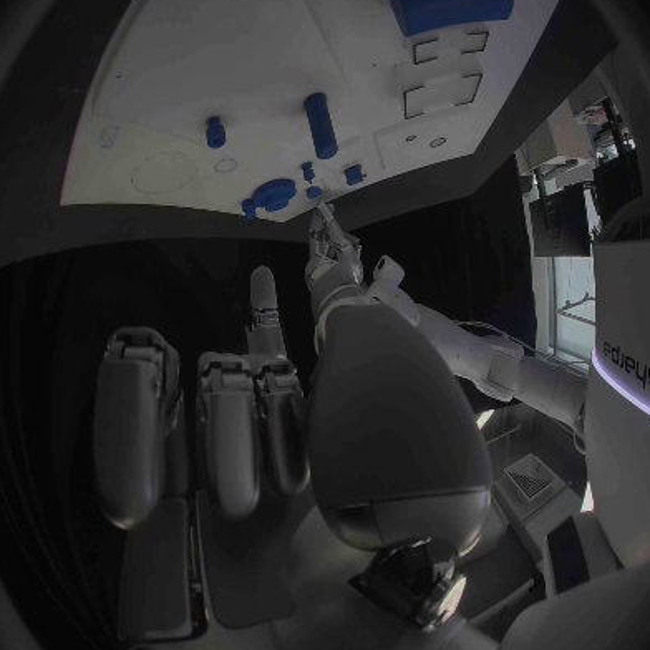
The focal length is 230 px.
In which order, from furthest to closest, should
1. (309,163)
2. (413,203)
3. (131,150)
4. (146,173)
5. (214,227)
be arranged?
(413,203), (214,227), (309,163), (146,173), (131,150)

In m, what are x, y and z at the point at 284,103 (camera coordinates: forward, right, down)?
(0.126, -0.026, -0.126)

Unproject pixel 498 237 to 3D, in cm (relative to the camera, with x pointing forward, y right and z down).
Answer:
(113.5, 109.9, -44.2)

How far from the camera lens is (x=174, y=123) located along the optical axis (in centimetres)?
9.9

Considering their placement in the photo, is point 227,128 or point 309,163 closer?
point 227,128

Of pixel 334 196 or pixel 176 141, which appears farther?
pixel 334 196

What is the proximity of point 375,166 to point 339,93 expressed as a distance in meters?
0.187

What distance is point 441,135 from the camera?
0.727 feet

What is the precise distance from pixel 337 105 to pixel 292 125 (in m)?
0.038

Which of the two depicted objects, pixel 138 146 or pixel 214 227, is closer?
pixel 138 146

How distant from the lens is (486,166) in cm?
35.8

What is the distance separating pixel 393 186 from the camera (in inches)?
16.44

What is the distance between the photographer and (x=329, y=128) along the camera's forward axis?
0.133 metres

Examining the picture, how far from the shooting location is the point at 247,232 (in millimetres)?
446

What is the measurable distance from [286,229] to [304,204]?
149 mm

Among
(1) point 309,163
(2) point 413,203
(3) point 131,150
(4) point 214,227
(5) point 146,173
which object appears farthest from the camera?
(2) point 413,203

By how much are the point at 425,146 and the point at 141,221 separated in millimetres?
381

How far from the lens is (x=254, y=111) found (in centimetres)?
12.4

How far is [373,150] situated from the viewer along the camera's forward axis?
0.817 feet

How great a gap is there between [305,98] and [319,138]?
0.094 feet

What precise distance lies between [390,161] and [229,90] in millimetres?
252

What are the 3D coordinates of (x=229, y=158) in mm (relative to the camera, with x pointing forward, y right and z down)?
(184, -92, -133)

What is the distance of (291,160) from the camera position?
229mm
